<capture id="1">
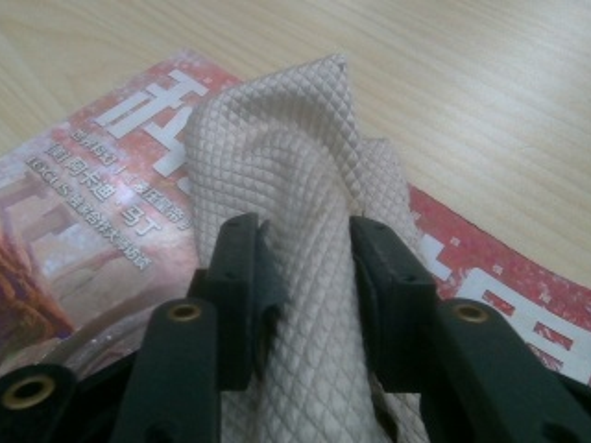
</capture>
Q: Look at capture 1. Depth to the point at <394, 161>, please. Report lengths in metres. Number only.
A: 0.128
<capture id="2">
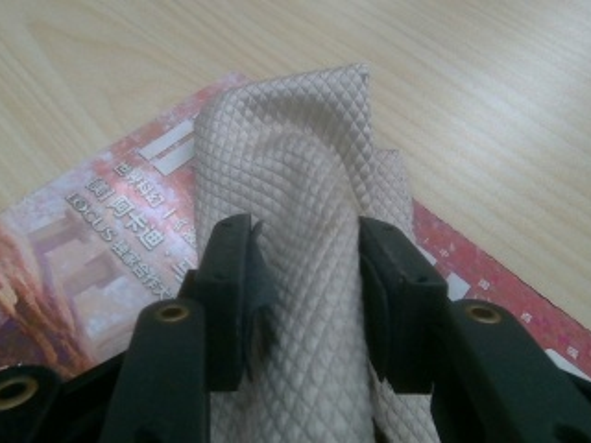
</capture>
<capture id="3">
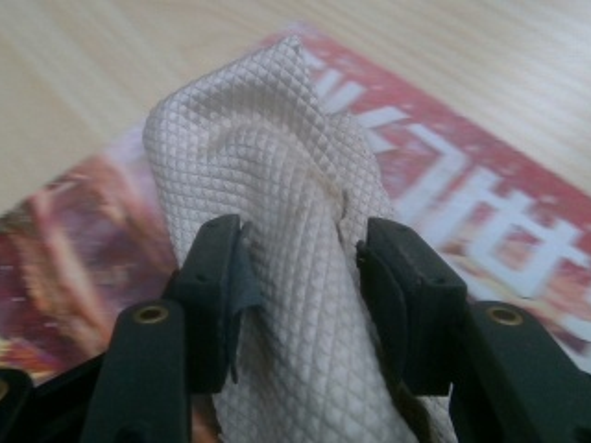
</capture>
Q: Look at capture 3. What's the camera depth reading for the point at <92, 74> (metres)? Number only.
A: 0.157
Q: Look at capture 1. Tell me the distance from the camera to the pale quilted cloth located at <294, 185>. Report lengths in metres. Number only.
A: 0.098
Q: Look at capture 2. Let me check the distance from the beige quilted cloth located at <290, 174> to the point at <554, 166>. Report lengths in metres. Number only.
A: 0.124
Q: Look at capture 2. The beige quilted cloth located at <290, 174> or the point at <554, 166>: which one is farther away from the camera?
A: point at <554, 166>
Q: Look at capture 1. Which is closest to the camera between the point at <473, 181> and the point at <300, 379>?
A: point at <300, 379>
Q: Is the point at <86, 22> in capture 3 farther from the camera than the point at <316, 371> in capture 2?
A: Yes
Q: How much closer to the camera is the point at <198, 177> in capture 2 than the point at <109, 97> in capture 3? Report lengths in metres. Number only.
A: 0.038
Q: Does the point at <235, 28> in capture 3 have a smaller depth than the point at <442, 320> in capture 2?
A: No
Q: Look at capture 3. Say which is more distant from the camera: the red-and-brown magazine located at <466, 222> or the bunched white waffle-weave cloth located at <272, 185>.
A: red-and-brown magazine
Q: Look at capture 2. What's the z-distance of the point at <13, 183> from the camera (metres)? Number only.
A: 0.124
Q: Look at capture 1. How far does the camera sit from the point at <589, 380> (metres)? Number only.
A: 0.108
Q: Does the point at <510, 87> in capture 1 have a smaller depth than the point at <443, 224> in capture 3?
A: No
